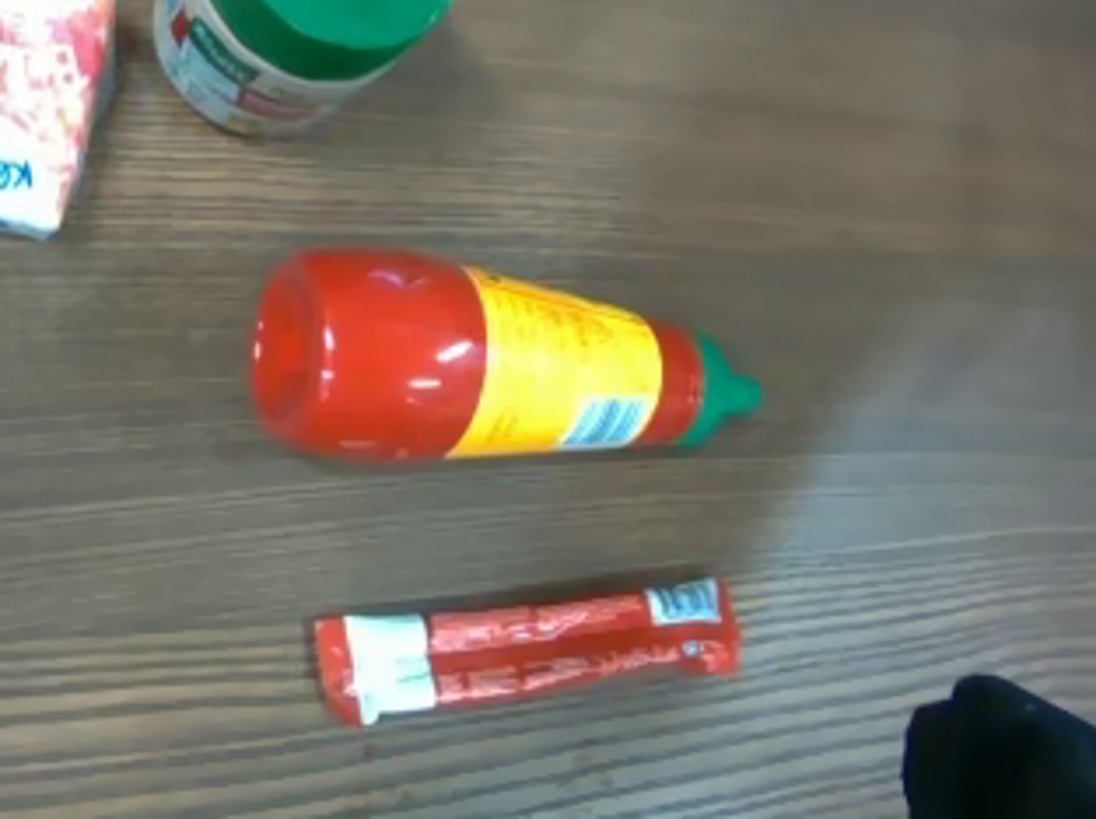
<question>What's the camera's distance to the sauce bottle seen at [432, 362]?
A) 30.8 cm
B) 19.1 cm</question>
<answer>A</answer>
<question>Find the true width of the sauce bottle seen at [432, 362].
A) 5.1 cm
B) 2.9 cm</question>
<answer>A</answer>
